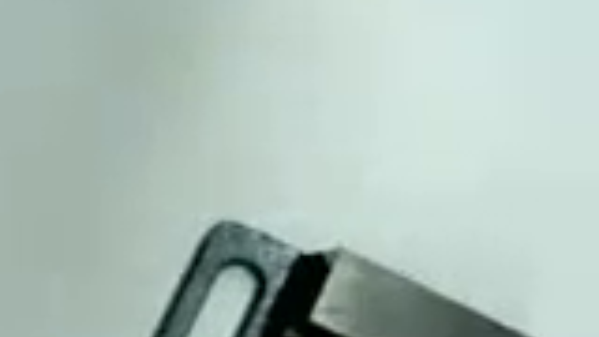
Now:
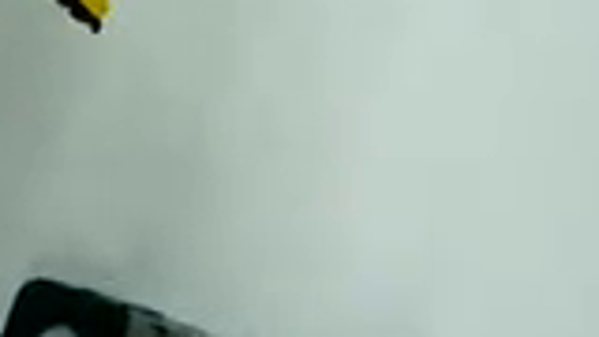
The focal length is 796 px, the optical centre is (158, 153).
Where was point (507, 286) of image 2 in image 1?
[590, 270]
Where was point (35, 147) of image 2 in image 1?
[222, 109]
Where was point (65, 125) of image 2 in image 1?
[249, 93]
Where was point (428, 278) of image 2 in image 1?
[532, 256]
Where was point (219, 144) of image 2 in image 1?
[375, 125]
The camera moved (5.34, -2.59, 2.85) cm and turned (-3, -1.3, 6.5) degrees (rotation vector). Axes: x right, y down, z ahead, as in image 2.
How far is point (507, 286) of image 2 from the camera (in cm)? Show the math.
Match in image 1: (590, 270)
Lens distortion: too large to triangulate
Depth by eye ≈ 19.6 cm
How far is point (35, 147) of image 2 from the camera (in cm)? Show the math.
Match in image 1: (222, 109)
Lens distortion: small
Corrected for the turn = (222, 109) rotated by (3, 1.3, -6.5) degrees = (233, 59)
Shift in x = 233 - 35 = 198 px
Pixels from centre = 233 - 158 = 75 px
Depth = (focal length × move right - pixels from centre × move ahead) / shift = (796 × 5.34 - 75 × 2.85) / 198 = (4250.64 - 213.75) / 198 = 4036.89 / 198 = 20.4 cm
